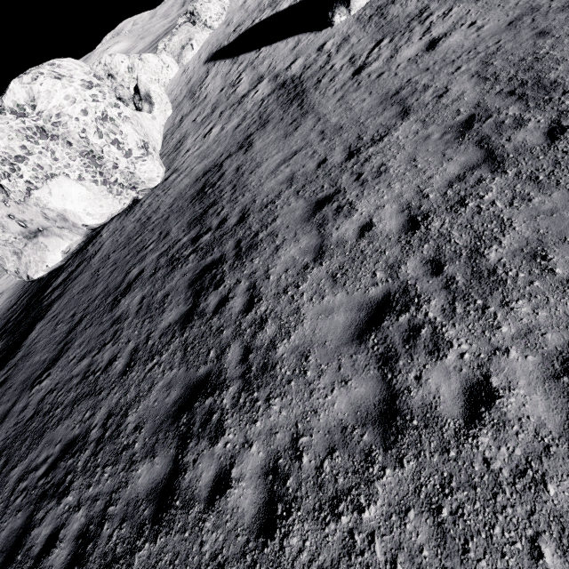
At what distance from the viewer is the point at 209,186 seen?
1353 cm

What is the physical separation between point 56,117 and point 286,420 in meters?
17.7

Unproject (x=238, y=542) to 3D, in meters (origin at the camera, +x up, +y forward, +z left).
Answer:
(-3.65, 4.02, 0.65)

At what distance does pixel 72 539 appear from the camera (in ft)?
17.7

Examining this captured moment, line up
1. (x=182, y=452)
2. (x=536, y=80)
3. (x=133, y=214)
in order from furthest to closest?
(x=133, y=214)
(x=536, y=80)
(x=182, y=452)

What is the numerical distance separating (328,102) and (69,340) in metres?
14.6

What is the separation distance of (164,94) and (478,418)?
1251 inches

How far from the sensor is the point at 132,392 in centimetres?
719

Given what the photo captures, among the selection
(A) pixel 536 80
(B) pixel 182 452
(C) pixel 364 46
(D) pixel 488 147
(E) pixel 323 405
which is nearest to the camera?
(E) pixel 323 405

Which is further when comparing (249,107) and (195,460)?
(249,107)

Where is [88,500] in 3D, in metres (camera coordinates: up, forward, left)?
(-4.38, 5.76, 3.97)

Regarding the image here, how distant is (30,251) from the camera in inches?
706

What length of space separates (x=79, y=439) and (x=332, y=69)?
1831 centimetres

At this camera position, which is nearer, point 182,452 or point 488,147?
point 182,452

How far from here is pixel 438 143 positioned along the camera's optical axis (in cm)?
734

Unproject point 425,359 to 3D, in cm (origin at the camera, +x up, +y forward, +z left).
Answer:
(-114, 431, -213)

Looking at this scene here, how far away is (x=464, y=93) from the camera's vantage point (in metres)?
8.19

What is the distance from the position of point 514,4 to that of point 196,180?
14.4m

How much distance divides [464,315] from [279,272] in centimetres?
411

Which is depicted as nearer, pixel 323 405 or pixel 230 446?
pixel 323 405

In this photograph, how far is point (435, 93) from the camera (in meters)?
8.92

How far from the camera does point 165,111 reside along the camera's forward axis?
25.8m

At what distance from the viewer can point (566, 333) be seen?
12.1ft
